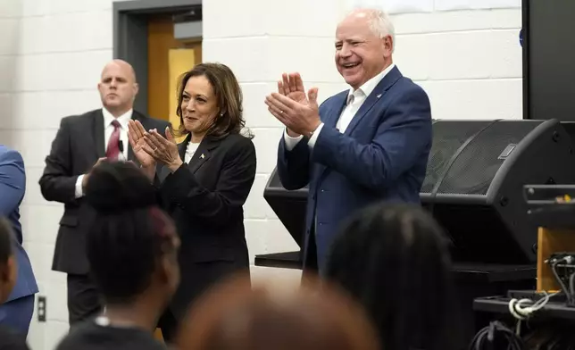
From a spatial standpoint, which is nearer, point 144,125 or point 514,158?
point 514,158

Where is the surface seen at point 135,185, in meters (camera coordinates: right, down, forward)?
(-0.27, 0.02, 3.26)

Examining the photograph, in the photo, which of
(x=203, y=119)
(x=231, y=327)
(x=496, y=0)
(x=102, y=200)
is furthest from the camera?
(x=496, y=0)

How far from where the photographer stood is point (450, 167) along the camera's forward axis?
19.8 feet

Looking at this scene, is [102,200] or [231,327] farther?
[102,200]

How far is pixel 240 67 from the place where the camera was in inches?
313

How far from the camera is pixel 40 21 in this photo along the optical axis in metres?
9.44

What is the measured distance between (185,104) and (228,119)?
15 centimetres

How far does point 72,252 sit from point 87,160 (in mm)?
378

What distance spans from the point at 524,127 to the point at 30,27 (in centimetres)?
403

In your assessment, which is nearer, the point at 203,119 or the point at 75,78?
the point at 203,119

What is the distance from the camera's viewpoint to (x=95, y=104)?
9073mm

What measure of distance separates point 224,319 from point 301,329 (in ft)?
0.25

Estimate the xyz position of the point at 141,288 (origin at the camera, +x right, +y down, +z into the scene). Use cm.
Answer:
(-24, 19, 307)

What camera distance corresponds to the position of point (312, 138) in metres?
5.07

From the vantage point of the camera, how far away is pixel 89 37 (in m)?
9.21

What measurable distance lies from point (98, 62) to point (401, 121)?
13.7ft

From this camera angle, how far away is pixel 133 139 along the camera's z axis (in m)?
5.87

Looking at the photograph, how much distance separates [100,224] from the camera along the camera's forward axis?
312 centimetres

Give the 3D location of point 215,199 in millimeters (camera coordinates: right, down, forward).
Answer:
(-222, 76, 5760)

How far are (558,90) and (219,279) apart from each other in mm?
1427

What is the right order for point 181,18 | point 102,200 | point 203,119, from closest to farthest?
point 102,200 → point 203,119 → point 181,18

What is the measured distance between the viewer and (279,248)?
7.88 m
